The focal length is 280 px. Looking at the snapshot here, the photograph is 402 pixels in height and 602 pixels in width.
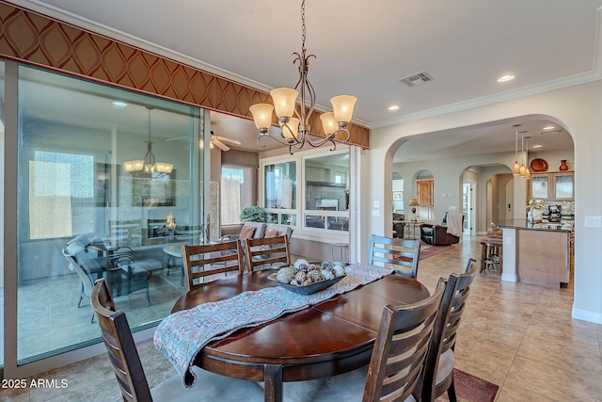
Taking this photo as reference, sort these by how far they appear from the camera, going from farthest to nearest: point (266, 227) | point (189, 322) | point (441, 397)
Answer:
point (266, 227) > point (441, 397) > point (189, 322)

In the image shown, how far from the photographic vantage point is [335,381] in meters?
1.33

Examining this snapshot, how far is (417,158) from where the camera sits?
31.7 feet

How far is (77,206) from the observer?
2.38m

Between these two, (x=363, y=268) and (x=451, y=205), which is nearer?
(x=363, y=268)

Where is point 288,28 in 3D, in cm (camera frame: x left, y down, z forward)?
(10, -138, 227)

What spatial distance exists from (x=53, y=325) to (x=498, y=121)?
5.32 m

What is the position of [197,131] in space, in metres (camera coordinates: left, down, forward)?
(1.10, -0.73, 2.99)

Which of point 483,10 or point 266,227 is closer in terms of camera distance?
point 483,10

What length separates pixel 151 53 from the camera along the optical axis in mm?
2555

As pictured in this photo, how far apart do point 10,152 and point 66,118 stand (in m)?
0.47

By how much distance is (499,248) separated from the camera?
5.41 m

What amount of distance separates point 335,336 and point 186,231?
2.25 meters

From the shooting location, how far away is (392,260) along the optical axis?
102 inches

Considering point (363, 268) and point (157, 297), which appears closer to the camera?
point (363, 268)

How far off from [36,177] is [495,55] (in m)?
4.10

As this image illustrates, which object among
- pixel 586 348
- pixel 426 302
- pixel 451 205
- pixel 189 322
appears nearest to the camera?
pixel 426 302

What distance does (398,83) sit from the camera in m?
3.34

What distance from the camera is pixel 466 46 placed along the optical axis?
255 cm

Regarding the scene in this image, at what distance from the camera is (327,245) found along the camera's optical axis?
238 inches

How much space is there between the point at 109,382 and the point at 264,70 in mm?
3039

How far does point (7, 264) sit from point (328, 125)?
2.59 m

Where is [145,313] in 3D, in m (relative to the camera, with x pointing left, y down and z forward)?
(1.53, 1.10, 2.79)
